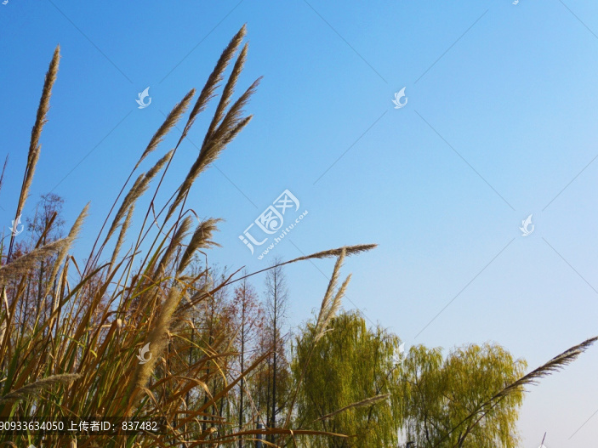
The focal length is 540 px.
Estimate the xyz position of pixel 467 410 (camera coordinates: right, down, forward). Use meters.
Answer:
(5.66, 6.28, 18.38)

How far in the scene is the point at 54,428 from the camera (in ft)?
4.07

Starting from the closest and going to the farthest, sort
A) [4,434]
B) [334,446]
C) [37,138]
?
[4,434] < [37,138] < [334,446]

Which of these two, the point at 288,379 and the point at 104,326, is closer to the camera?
the point at 104,326

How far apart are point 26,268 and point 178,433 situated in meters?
0.75

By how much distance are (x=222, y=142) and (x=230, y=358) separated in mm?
946

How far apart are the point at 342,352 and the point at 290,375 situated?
247cm

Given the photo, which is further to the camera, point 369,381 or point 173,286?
point 369,381

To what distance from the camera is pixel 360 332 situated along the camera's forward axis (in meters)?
19.0

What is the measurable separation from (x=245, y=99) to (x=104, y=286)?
2.19ft

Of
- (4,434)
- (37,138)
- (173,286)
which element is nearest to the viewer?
(173,286)

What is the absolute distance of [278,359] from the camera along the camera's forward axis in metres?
19.1

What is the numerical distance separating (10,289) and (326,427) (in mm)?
17783

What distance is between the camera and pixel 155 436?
127cm

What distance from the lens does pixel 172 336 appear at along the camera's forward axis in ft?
4.89

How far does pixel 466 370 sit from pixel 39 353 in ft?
64.0

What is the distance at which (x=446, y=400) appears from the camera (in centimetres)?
1905

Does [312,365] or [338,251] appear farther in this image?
[312,365]

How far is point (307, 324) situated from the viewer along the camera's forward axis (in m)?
18.6

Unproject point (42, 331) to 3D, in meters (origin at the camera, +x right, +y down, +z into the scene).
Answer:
(-0.70, 0.29, 1.43)

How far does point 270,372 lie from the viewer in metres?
18.6

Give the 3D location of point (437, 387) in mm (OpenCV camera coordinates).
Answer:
(4861, 5744, 19135)

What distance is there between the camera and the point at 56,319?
1.46m
